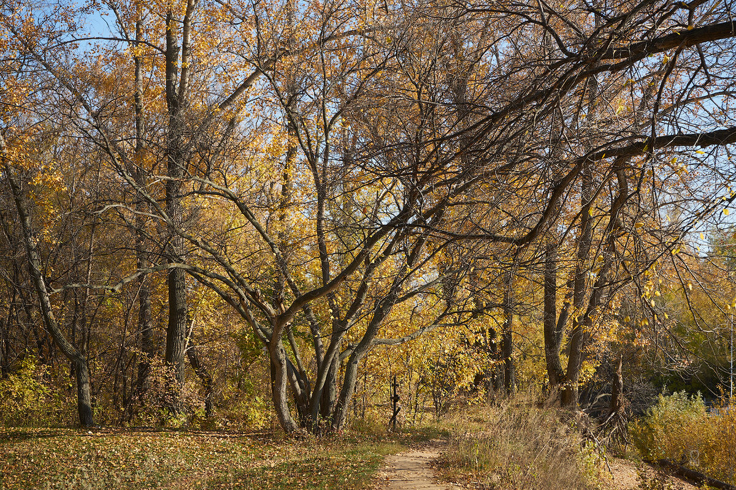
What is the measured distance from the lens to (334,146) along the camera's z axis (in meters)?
7.29

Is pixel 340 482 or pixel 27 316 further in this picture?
pixel 27 316

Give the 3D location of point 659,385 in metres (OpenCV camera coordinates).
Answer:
(17.15, 8.30, 28.20)

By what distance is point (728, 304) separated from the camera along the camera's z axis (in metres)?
3.63

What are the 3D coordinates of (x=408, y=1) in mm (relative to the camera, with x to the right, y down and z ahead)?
(524, -3182, 6246)

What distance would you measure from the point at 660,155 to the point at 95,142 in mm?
8100

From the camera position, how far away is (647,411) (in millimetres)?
14969

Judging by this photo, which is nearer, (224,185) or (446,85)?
(446,85)

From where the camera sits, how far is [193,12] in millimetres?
12742

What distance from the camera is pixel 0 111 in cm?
1023

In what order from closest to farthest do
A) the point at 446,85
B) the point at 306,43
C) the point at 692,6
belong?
the point at 692,6 < the point at 446,85 < the point at 306,43

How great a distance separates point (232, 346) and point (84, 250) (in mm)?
6824

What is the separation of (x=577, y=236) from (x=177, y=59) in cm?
1125

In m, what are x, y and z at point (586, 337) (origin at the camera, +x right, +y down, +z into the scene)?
(5.11, 2.16, 11.21)

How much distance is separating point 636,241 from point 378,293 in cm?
643

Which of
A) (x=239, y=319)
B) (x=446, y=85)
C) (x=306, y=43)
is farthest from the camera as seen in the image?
(x=239, y=319)

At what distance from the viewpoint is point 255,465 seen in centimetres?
824

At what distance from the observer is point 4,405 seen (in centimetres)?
1197

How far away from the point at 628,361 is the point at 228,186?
13.7 meters

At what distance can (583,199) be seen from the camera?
5758 mm

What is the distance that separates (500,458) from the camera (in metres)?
7.45

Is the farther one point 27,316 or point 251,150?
point 27,316

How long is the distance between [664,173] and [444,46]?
11.1 ft
